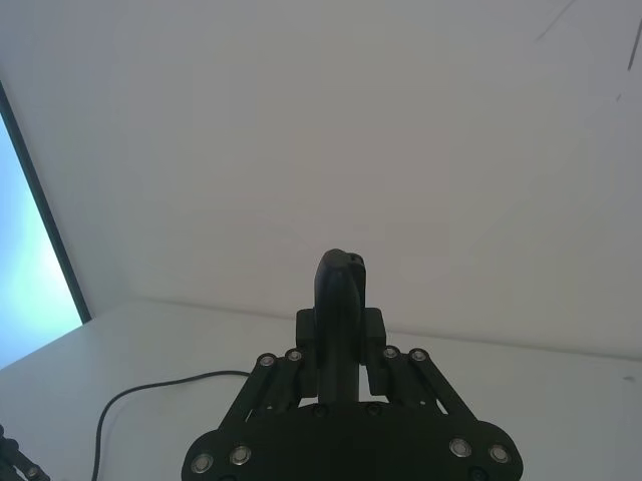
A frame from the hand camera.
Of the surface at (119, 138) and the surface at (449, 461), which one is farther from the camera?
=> The surface at (119, 138)
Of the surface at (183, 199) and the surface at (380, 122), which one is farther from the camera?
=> The surface at (183, 199)
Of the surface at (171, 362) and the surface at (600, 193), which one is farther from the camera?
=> The surface at (171, 362)
